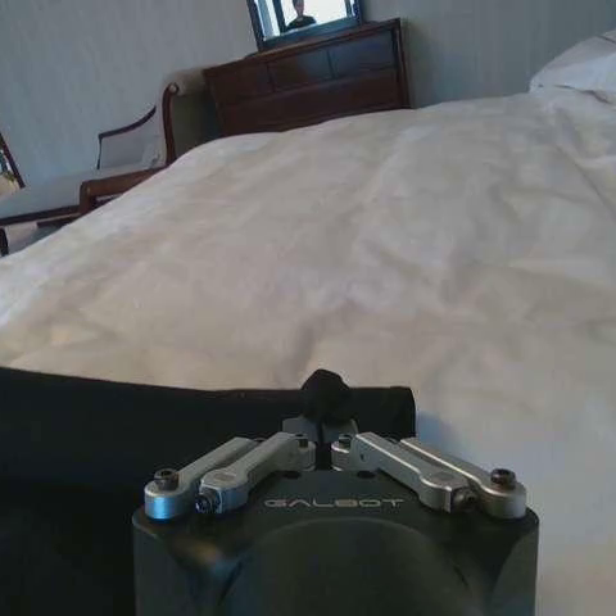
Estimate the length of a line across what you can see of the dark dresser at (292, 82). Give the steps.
Physical size ≈ 111.8 cm
Edges: (214, 97), (404, 62)
Size in pixels = sqrt((404 - 214)^2 + (97 - 62)^2) = 193 px
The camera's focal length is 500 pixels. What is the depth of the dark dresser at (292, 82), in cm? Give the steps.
Depth = focal length * physical size / size in pixels = 500 * 111.8 / 193 = 289.6 cm
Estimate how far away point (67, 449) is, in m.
0.272
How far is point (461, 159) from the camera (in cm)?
70.8
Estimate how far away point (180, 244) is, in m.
0.673
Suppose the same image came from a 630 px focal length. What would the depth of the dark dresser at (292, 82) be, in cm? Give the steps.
Depth = focal length * physical size / size in pixels = 630 * 111.8 / 193 = 364.9 cm
